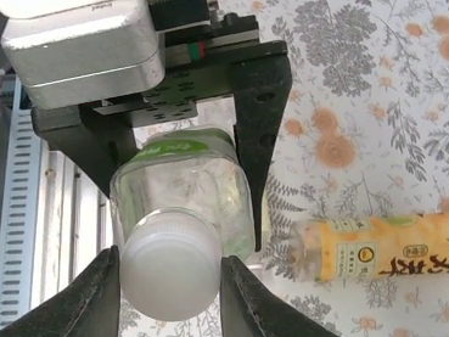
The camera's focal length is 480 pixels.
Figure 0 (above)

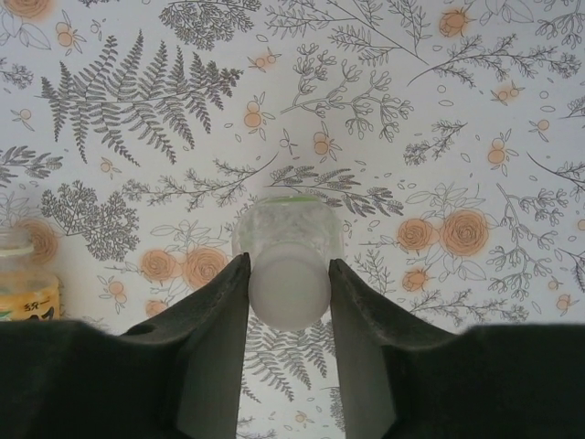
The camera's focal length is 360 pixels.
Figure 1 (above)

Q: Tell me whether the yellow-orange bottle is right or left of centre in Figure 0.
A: right
